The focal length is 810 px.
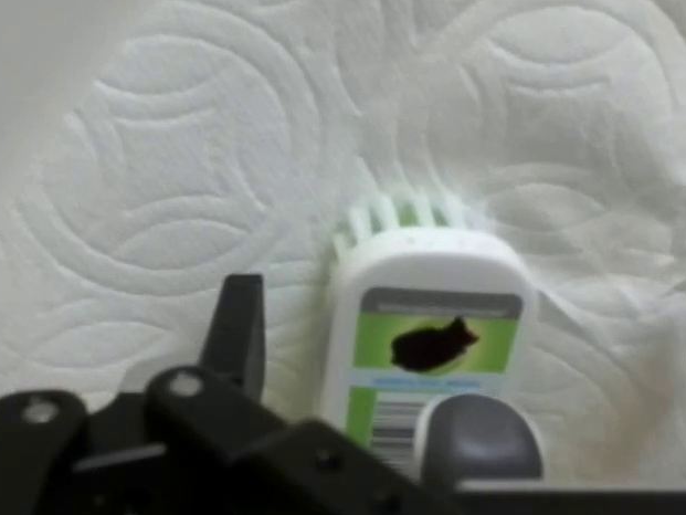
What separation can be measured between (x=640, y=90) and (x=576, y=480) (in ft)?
0.271

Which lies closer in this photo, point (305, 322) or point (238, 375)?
point (238, 375)

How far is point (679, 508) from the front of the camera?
9.4 centimetres

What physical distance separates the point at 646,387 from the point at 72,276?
0.120m

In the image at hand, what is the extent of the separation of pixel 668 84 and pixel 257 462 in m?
0.107

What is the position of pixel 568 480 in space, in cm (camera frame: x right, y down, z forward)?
(4.8, 4.7, 17.6)

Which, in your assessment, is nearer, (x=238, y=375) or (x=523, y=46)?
(x=238, y=375)

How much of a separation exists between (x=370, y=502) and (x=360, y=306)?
0.200 ft

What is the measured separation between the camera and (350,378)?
0.150m

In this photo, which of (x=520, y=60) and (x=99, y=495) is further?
(x=520, y=60)

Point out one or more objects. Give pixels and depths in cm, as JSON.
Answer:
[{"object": "white brush", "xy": [431, 343], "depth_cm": 14.8}]

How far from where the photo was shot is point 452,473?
0.394 ft

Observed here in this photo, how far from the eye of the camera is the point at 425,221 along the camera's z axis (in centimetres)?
15.6

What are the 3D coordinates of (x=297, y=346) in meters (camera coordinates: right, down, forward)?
(-0.010, 0.019, 0.174)

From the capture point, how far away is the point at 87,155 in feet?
0.515

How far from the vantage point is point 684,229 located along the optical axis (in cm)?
16.1

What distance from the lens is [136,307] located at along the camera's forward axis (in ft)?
0.558

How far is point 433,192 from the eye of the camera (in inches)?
6.27
